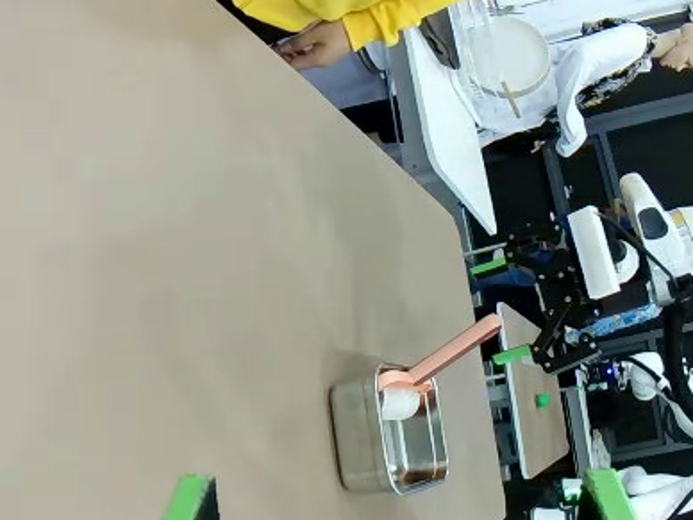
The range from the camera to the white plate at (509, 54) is 171.9 cm.
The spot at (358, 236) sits 77.3 cm from the camera.
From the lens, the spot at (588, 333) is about 61.2 cm away.
